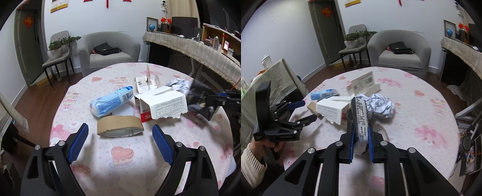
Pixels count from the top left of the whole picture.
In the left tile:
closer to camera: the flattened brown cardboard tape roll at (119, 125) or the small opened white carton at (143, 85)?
flattened brown cardboard tape roll
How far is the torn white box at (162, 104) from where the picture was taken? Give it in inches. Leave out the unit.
4.6
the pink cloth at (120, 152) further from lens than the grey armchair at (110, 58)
No
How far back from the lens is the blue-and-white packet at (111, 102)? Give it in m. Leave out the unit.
0.132
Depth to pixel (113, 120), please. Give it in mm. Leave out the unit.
118
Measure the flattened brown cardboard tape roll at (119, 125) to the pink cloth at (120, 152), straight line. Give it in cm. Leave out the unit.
4.1
